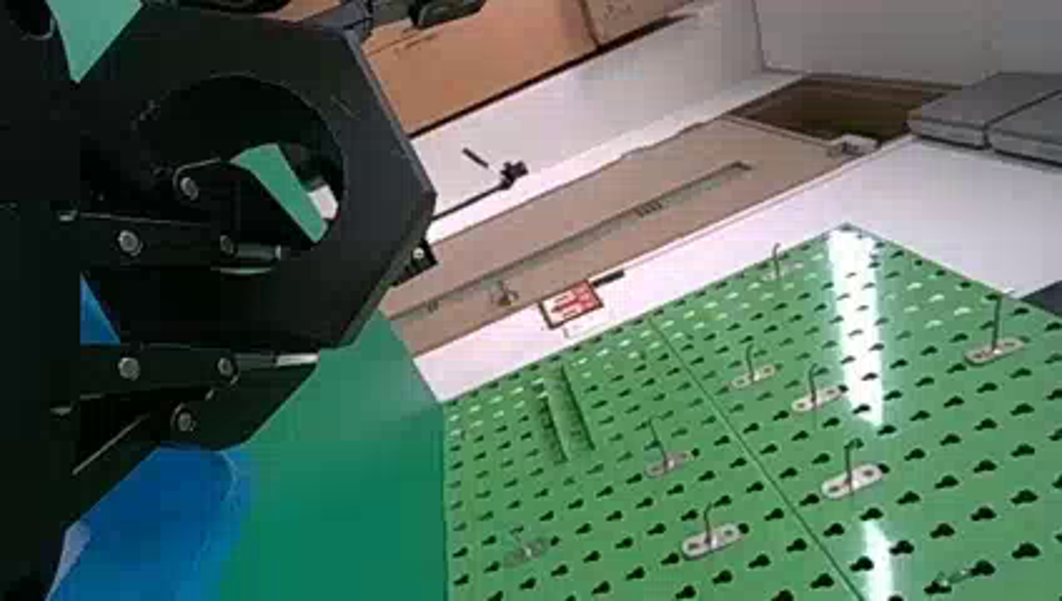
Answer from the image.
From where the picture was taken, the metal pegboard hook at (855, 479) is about 27.8 inches away.
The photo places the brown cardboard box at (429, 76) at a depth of 106.9 inches.
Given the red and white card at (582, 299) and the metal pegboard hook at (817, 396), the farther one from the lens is the red and white card.
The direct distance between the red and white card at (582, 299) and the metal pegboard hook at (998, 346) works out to 38.3 inches.
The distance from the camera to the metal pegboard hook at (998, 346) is 31.0 inches.
